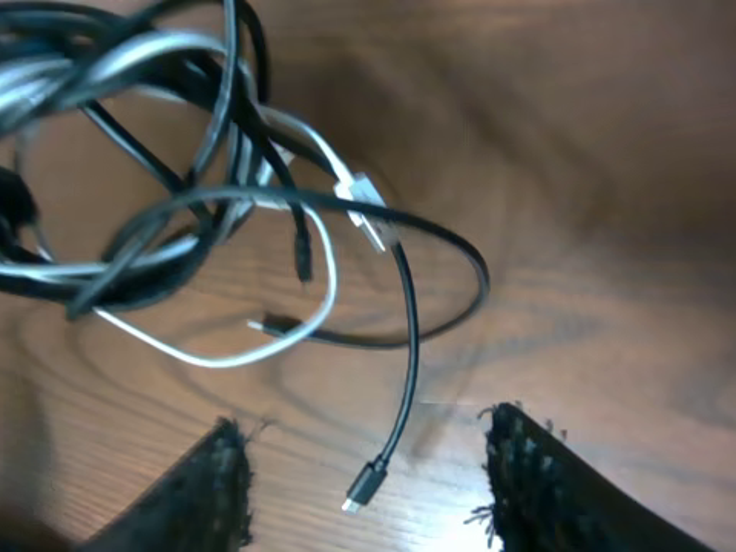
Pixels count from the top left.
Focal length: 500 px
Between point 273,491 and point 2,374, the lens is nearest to point 273,491.
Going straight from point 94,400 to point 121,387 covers 0.032 meters.
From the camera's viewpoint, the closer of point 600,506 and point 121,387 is point 600,506.
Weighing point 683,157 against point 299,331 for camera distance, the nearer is point 683,157.
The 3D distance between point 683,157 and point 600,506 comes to 0.243 meters.
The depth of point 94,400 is 0.391 meters.
